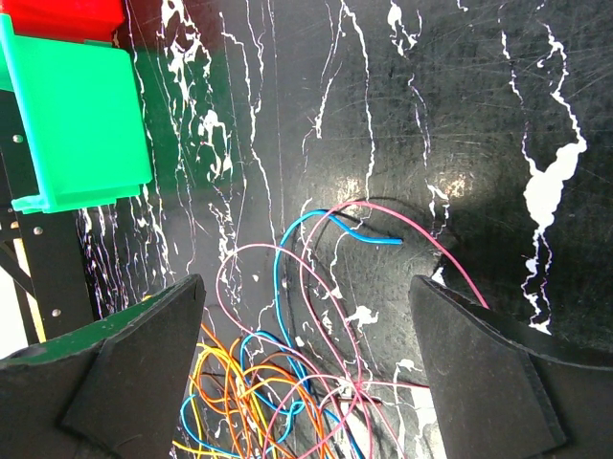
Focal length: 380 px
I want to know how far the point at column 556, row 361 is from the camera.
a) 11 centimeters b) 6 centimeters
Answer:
b
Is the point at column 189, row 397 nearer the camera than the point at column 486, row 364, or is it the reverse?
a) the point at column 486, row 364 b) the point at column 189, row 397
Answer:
a
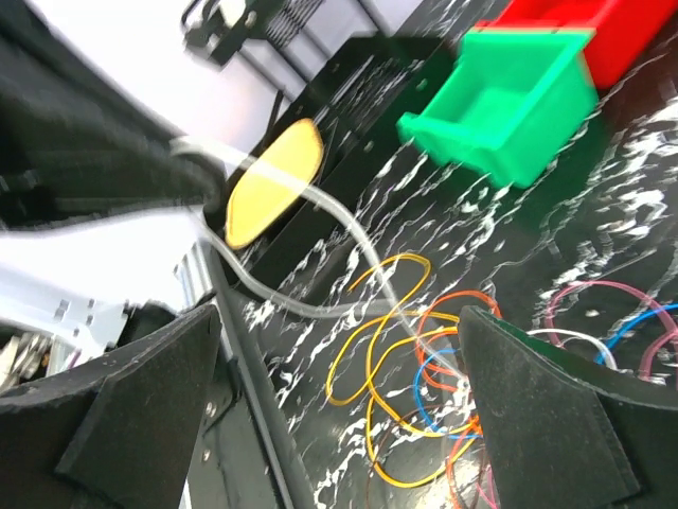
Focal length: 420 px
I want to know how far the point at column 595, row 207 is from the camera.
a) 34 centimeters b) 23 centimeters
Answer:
a
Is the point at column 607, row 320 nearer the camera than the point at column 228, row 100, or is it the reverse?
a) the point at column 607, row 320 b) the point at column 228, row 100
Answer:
a
